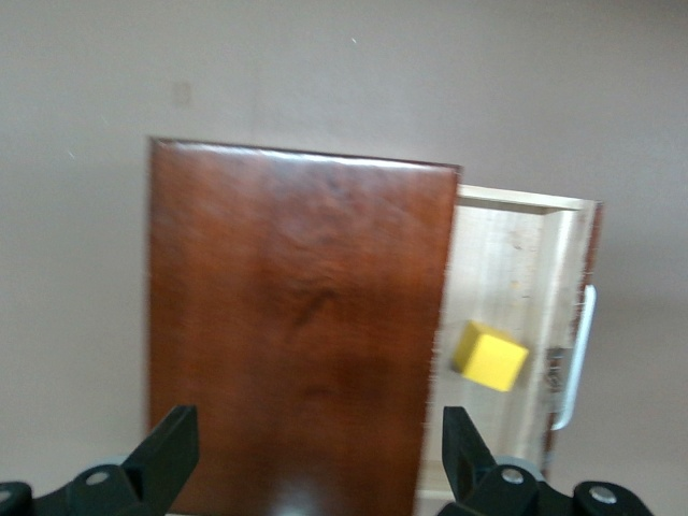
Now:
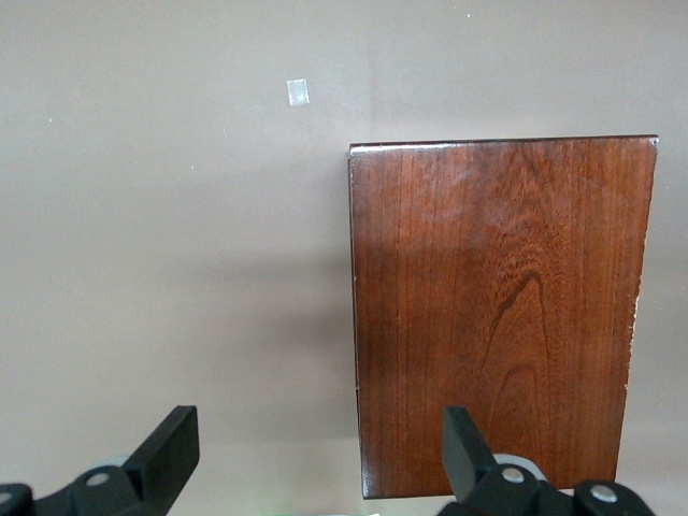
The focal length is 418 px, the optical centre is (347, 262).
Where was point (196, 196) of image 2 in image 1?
[71, 183]
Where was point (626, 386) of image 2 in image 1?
[424, 424]
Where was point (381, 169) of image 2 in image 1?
[177, 165]
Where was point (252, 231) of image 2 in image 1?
[124, 225]
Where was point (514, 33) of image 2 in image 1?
[398, 63]
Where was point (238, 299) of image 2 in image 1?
[103, 292]
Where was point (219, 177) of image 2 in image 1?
[97, 168]
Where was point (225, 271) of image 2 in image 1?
[93, 262]
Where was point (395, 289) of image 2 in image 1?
[186, 290]
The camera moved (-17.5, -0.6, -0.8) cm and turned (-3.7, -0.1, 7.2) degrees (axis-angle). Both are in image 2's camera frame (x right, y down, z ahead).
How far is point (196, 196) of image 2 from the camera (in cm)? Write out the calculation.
Match in image 1: (71, 183)
Lens distortion: small
Corrected for the turn = (71, 183) rotated by (3.7, 0.1, -7.2) degrees = (59, 191)
Shift in x = 59 - 196 = -137 px
Pixels from centre = 59 - 347 = -288 px
Depth = (focal length * move right - pixels from centre * move ahead) / shift = (418 * (-17.5) - (-288) * (-0.8)) / (-137) = (-7315 - 230.4) / (-137) = -7545.4 / (-137) = 55.1 cm
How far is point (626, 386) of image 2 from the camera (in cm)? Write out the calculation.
Match in image 1: (424, 424)
Lens distortion: small
Corrected for the turn = (424, 424) rotated by (3.7, 0.1, -7.2) degrees = (441, 383)
Shift in x = 441 - 626 = -185 px
Pixels from centre = 441 - 347 = 94 px
Depth = (focal length * move right - pixels from centre * move ahead) / shift = (418 * (-17.5) - 94 * (-0.8)) / (-185) = (-7315 - (-75.2)) / (-185) = -7239.8 / (-185) = 39.1 cm
